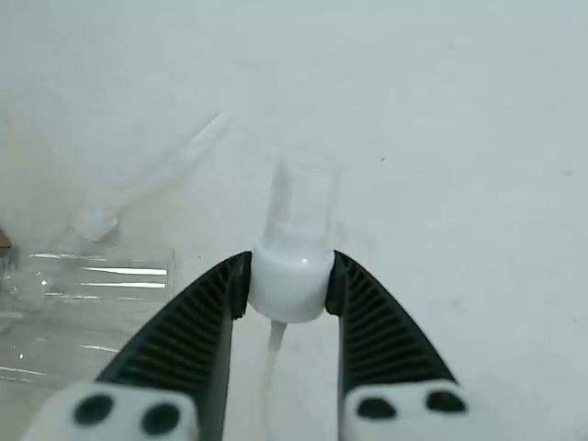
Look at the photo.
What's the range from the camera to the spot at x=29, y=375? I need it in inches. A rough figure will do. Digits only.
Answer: 11
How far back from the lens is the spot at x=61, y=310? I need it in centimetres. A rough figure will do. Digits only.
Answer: 29
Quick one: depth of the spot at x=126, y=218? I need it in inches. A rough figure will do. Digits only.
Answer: 11
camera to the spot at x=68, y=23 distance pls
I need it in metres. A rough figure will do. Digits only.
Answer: 0.29
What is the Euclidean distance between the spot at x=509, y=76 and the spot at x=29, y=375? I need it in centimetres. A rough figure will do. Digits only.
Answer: 39
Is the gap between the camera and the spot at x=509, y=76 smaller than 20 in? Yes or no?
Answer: yes
